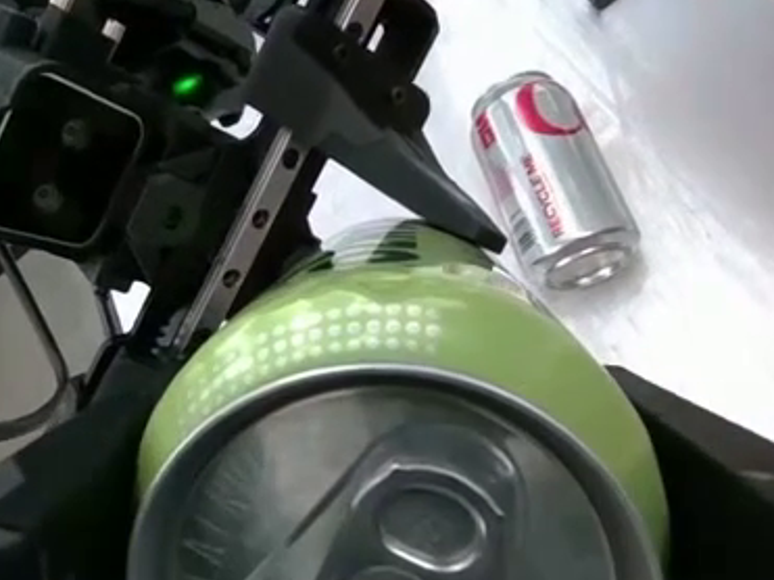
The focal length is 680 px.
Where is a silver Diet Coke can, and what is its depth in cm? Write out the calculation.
Position in the image: (564, 209)
Edges: (499, 83), (598, 281)
Span in pixels = √((598 - 499)² + (281 - 83)²) = 221 px
Actual span ≈ 12.9 cm
Distance from the camera = focal length × actual span / span in pixels = 680 × 12.9 / 221 = 39.7 cm
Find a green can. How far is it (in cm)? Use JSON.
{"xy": [405, 516], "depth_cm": 6.6}
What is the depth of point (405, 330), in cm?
6.7
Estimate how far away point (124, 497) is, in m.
0.074
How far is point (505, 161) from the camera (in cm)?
39.4
